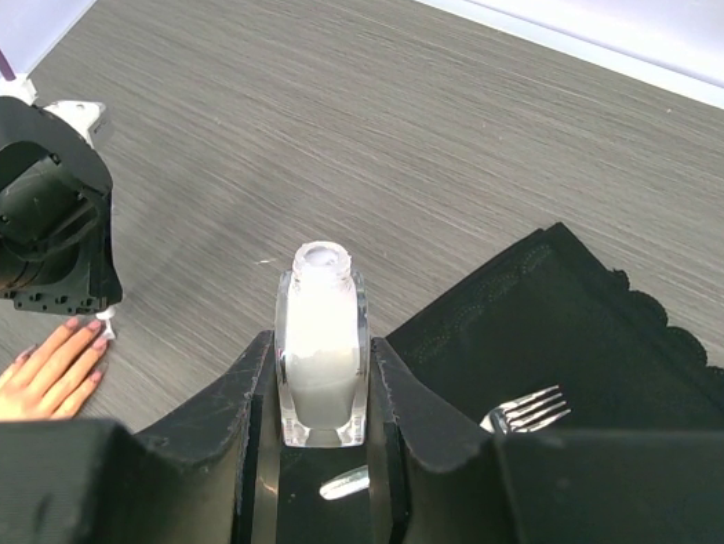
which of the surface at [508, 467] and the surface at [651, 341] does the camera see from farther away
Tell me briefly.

the surface at [651, 341]

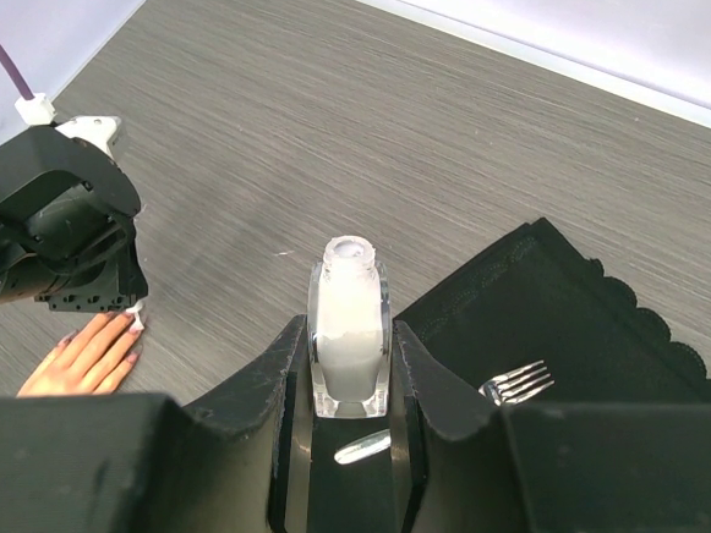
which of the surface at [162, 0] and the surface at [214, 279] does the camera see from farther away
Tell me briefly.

the surface at [162, 0]

